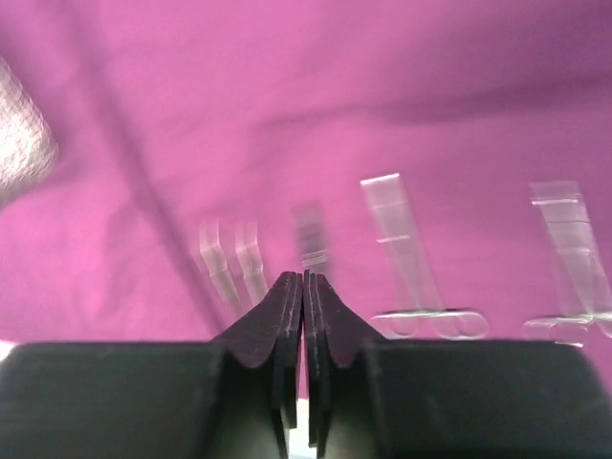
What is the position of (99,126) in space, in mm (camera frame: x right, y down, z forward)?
(-136, -68, 249)

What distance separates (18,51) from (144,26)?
0.099 m

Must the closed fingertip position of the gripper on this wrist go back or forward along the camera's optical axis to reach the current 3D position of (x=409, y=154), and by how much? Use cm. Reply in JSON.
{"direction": "forward", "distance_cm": 4.9}

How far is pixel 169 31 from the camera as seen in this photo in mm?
196

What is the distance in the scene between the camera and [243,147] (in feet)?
0.742

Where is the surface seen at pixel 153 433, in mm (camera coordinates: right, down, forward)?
(-12, 16, 29)

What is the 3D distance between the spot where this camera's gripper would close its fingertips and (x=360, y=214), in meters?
0.093

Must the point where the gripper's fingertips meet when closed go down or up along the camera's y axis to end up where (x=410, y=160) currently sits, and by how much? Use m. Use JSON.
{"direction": "up", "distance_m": 0.055}

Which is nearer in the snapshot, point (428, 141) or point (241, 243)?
point (428, 141)

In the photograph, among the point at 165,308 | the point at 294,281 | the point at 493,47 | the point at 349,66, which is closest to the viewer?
the point at 294,281

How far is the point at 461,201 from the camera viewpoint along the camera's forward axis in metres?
0.205

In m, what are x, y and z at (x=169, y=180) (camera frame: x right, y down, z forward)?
(-0.093, -0.033, 0.260)

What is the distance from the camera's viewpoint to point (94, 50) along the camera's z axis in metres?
0.216

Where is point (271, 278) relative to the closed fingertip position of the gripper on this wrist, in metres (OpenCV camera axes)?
(-0.022, 0.020, 0.141)

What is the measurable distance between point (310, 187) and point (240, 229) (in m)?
0.068

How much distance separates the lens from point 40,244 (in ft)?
1.183

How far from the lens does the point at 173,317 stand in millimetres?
369

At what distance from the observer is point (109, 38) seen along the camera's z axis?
209 millimetres

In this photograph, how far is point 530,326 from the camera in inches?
9.54

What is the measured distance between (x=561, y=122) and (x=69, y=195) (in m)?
0.336

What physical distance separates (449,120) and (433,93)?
0.016 metres

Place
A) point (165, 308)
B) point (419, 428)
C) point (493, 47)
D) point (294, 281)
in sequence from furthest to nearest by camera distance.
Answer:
point (165, 308) > point (493, 47) > point (294, 281) > point (419, 428)

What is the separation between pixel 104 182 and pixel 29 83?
77mm

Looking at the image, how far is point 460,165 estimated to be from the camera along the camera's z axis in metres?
0.193

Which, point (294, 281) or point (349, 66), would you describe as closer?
point (294, 281)

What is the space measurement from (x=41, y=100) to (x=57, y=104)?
13mm
